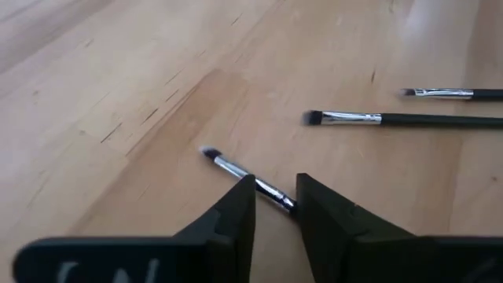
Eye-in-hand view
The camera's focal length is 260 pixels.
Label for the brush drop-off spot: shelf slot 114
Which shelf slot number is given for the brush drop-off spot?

The brush drop-off spot is shelf slot 114.

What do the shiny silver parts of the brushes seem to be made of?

Metal

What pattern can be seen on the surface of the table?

Wood grain with dark streaks

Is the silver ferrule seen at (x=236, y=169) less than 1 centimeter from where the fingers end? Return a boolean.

False

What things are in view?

Three small brushes on a wooden surface and a black gripper at the bottom edge.

